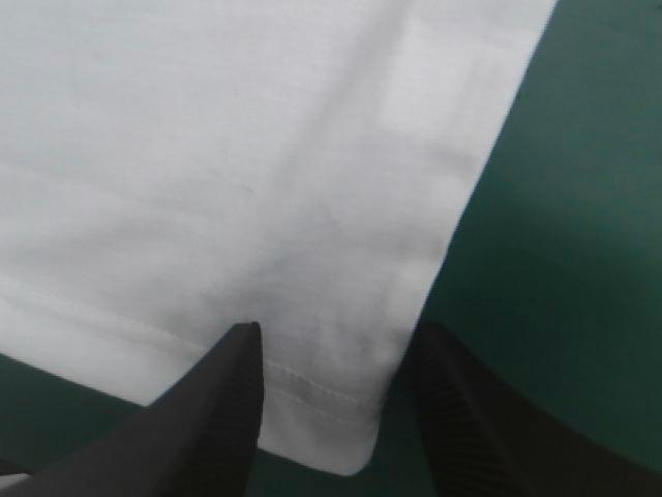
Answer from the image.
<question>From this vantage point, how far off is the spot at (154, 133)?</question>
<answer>112mm</answer>
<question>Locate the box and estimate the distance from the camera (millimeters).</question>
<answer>not in frame</answer>
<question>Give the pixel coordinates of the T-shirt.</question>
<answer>(239, 155)</answer>
